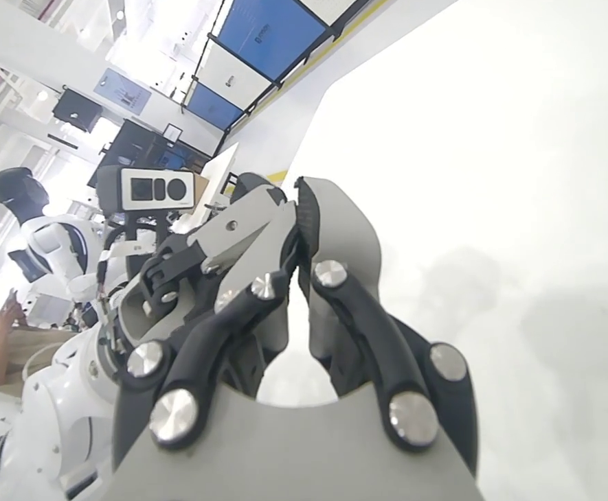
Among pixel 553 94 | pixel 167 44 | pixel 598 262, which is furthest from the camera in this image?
pixel 167 44

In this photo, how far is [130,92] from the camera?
182.59 inches

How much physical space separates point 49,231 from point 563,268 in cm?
175.1

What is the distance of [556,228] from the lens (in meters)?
0.201

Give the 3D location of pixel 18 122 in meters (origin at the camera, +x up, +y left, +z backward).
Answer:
(2.213, 4.880, -4.998)

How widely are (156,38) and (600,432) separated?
622.9 centimetres

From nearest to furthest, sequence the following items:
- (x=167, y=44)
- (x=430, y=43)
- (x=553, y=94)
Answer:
(x=553, y=94) < (x=430, y=43) < (x=167, y=44)

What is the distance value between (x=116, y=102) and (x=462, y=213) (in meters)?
5.840

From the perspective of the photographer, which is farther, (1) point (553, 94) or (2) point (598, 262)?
(1) point (553, 94)

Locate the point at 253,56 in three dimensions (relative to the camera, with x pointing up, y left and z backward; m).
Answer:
(2.294, 0.569, -3.322)

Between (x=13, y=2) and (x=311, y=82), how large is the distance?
5099 millimetres

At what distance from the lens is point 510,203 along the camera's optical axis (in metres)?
0.231

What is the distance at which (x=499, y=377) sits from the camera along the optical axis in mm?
204

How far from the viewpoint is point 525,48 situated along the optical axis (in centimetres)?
26.2

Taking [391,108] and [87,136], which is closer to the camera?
[391,108]

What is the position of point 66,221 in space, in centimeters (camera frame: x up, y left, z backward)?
(15.2, 113.9, -148.6)

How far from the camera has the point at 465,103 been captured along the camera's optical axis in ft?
0.988

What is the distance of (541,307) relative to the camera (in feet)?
0.643

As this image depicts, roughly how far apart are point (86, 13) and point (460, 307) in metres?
6.849

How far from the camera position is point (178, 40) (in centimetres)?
456.6

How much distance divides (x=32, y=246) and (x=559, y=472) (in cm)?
178.8

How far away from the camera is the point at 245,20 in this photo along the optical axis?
285.9 cm

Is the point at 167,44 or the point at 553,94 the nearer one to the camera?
the point at 553,94
